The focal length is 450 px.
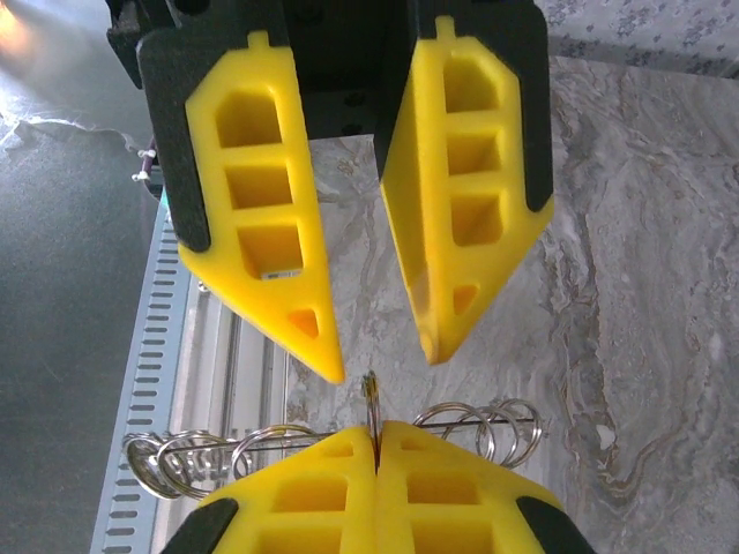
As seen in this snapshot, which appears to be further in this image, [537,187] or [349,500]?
[537,187]

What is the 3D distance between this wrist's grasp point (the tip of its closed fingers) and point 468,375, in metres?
0.338

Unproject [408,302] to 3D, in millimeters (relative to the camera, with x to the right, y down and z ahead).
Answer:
(36, 25, 436)

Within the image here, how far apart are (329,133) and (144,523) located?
32.7cm

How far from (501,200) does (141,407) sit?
362mm

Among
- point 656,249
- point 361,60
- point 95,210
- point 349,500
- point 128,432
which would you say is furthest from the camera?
point 656,249

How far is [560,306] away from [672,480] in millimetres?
183

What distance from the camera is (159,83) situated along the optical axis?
3.01 inches

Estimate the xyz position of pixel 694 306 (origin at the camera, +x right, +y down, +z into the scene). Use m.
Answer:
(0.357, 0.032, 0.493)

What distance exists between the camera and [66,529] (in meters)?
0.315

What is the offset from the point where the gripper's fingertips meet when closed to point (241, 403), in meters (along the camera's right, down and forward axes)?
(-0.107, 0.068, 0.277)

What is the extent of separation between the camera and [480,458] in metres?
0.075

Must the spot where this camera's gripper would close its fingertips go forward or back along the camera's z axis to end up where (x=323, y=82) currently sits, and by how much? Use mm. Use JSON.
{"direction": "forward", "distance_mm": 25}

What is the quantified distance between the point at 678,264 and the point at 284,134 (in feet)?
1.872

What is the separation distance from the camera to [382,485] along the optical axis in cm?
6.7

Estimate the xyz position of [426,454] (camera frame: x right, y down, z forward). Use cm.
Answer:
(1.0, 3.0, 7.7)

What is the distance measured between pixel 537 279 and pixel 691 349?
17.6 cm

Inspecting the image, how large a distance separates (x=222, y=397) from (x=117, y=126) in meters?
0.310

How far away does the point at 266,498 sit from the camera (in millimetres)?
65

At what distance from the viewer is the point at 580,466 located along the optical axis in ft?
1.297

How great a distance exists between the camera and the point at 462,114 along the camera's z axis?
84 mm

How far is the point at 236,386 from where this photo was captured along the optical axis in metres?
0.376

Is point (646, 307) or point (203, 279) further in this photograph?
point (646, 307)

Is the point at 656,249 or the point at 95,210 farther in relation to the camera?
the point at 656,249

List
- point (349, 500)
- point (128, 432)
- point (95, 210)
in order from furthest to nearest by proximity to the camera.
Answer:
point (95, 210)
point (128, 432)
point (349, 500)

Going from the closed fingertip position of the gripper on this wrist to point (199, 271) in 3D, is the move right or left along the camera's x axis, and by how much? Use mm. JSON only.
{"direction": "left", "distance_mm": 31}

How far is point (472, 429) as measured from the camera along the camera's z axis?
0.393 meters
